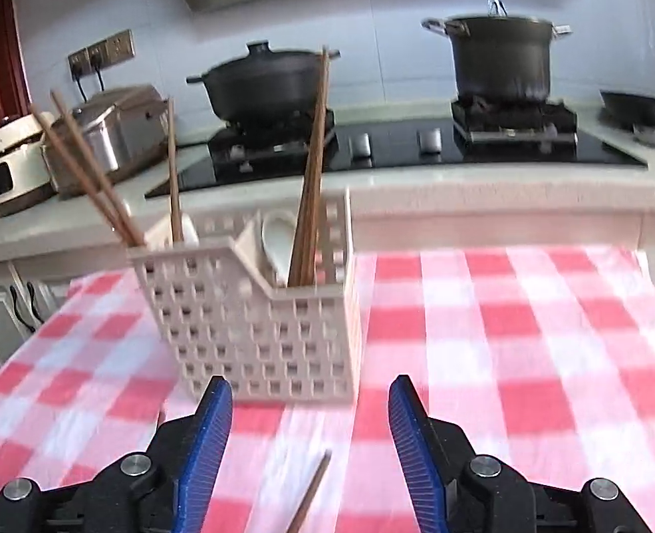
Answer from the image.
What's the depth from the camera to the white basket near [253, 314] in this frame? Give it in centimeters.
27.1 centimeters
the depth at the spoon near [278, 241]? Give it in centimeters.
31.7 centimeters
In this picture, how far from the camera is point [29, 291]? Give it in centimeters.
69.3 centimeters
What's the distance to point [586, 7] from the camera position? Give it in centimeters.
75.6 centimeters
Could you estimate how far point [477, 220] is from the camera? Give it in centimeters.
48.8 centimeters
